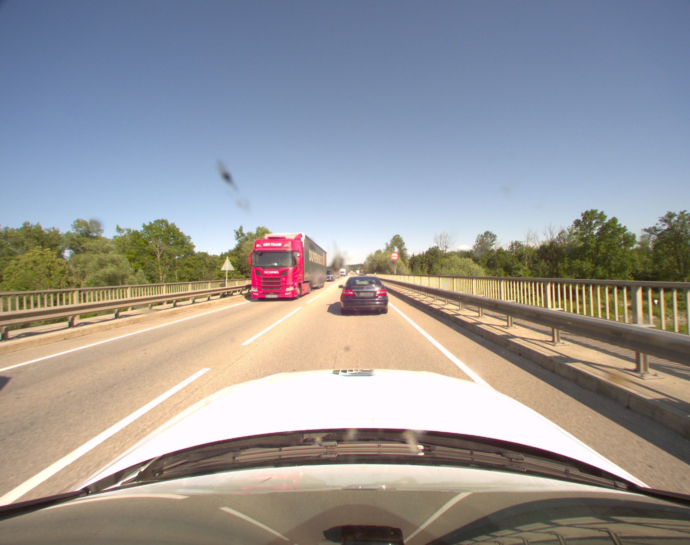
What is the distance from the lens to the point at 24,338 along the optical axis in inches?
230

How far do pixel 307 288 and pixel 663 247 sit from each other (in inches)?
3652

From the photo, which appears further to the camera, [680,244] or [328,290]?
[680,244]

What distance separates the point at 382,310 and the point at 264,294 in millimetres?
8104

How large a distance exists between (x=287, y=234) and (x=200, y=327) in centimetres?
1042

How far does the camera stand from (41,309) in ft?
24.0

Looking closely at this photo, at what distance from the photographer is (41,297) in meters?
7.33

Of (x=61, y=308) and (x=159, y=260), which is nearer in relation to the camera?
(x=61, y=308)

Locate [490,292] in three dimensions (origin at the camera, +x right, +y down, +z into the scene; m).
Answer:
(4.75, 0.73, 8.71)

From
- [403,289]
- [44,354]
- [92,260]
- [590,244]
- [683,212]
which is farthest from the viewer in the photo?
[683,212]

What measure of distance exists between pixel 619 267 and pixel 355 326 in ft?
232

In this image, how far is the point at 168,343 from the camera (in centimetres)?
577

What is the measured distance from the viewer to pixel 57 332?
6.44 m

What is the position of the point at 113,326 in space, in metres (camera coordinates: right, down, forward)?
(-6.96, 1.60, 7.58)

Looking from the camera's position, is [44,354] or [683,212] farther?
[683,212]

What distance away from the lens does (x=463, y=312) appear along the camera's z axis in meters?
8.10

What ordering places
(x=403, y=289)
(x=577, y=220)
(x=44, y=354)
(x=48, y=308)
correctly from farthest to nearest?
(x=577, y=220), (x=403, y=289), (x=48, y=308), (x=44, y=354)

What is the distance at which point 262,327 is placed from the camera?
7.35 metres

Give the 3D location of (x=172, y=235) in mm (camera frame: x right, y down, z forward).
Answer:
(-46610, -9130, 67691)

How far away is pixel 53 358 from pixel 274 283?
9.58m

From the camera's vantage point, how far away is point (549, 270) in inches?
2609

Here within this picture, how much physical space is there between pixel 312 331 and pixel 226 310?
5.95 meters

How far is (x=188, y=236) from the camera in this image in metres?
71.9
